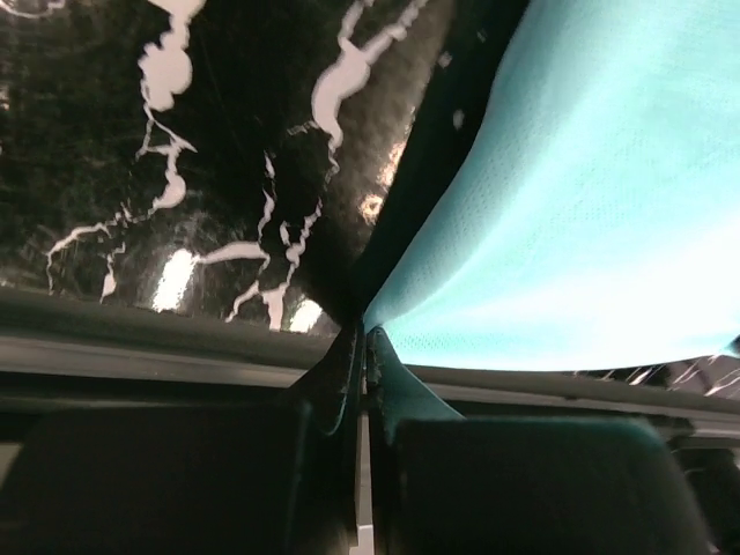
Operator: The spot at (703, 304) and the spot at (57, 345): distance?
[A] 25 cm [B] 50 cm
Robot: [A]
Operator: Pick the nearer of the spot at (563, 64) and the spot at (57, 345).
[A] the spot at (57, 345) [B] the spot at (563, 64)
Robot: [B]
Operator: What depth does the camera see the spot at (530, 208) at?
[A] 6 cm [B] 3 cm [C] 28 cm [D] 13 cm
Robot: [D]
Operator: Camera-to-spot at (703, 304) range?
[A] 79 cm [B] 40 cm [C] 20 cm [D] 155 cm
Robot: [C]
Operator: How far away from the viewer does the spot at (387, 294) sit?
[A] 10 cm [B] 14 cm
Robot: [B]
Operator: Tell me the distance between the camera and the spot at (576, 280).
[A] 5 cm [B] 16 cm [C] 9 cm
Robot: [B]
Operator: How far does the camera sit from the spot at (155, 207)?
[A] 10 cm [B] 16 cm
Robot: [A]
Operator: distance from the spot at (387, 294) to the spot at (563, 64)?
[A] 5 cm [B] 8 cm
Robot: [B]
